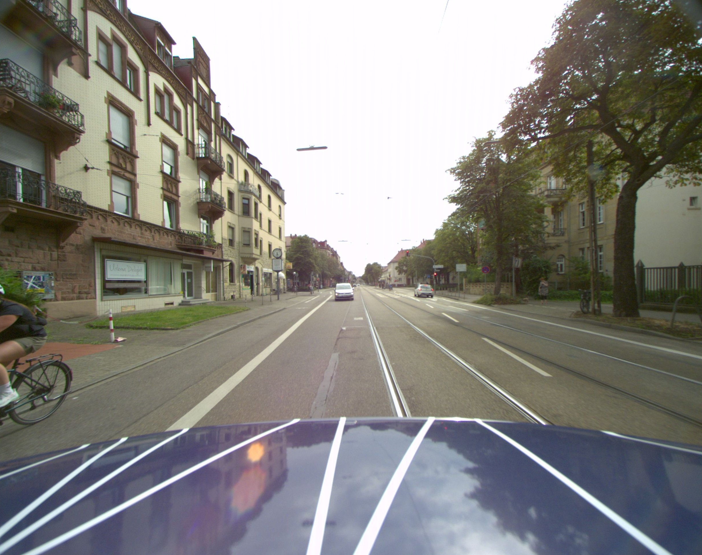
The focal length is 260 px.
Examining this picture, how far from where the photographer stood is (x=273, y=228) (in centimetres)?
3749

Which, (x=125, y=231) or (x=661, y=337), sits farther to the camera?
(x=125, y=231)

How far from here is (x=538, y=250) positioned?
22.5m

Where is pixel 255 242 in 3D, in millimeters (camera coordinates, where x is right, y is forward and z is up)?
(-10453, 28397, 3824)

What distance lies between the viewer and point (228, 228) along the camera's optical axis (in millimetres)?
24417

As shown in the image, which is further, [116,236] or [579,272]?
[579,272]

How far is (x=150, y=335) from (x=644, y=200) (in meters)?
32.3

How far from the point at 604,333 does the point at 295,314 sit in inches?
528

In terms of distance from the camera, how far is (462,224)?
4653 centimetres

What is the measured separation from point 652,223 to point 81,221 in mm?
35253

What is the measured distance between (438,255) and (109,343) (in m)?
47.1

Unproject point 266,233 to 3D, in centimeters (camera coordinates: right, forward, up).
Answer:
(-1134, 3468, 585)

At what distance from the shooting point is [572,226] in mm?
25031

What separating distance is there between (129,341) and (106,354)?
1.43 metres

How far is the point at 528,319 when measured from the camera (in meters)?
12.8

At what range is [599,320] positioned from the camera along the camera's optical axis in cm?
1082

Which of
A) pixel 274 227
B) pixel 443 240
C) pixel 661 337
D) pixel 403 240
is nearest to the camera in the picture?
pixel 661 337

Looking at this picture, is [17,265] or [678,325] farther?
[678,325]

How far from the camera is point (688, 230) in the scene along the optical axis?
20651 millimetres

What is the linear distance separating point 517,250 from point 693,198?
1184cm

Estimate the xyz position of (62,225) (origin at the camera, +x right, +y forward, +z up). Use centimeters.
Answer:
(-1159, 1022, 206)

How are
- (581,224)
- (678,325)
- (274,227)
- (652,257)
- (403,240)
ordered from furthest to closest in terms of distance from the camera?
(403,240), (274,227), (581,224), (652,257), (678,325)

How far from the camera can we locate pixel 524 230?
1886 cm
